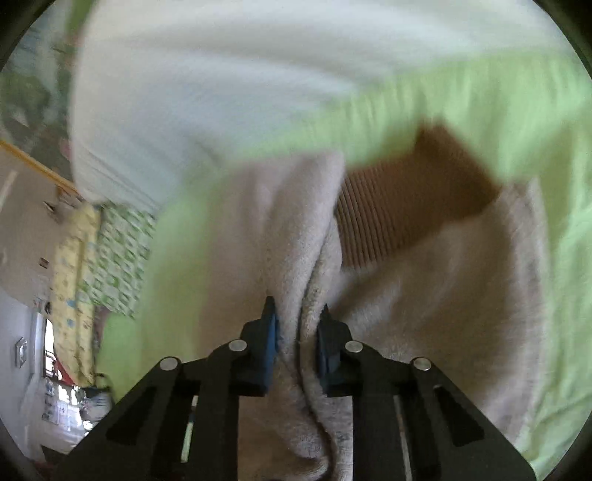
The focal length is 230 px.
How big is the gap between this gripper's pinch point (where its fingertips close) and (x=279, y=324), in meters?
0.03

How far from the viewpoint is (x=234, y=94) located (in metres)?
0.21

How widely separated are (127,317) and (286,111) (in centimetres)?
74.3

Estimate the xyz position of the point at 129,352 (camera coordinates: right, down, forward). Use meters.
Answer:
(-0.517, 0.343, 0.530)

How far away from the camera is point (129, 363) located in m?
0.51

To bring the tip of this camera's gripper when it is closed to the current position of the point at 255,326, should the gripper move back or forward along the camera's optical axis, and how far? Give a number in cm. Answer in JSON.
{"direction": "back", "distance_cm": 3.6}

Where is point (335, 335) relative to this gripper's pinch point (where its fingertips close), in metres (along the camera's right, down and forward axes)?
(0.017, 0.000, -0.042)

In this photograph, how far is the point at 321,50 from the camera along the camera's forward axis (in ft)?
0.50

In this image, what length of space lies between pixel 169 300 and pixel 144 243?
0.28 metres

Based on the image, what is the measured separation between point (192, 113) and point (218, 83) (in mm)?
62

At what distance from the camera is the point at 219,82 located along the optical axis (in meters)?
0.19

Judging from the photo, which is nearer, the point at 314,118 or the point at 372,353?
the point at 372,353

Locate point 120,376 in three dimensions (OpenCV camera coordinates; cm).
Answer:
(-56.3, 43.5, 49.5)

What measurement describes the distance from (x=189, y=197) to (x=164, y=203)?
126 mm

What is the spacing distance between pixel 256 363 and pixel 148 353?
1.706ft

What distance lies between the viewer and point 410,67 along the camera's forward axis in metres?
0.14

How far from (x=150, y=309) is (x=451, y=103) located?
647mm

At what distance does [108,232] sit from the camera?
538 mm

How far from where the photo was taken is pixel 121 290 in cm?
54.9

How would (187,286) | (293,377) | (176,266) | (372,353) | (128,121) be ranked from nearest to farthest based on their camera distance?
(372,353) < (293,377) < (128,121) < (187,286) < (176,266)

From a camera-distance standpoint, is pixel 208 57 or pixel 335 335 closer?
pixel 335 335

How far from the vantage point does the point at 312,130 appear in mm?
219

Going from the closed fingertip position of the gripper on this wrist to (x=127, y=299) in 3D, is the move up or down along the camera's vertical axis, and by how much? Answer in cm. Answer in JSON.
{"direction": "down", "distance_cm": 13.4}

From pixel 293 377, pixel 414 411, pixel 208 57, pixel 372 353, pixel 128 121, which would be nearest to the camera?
pixel 414 411

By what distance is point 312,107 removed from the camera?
21.7cm

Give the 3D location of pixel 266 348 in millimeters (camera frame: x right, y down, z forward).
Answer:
(-10, 39, 80)

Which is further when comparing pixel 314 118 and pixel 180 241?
pixel 180 241
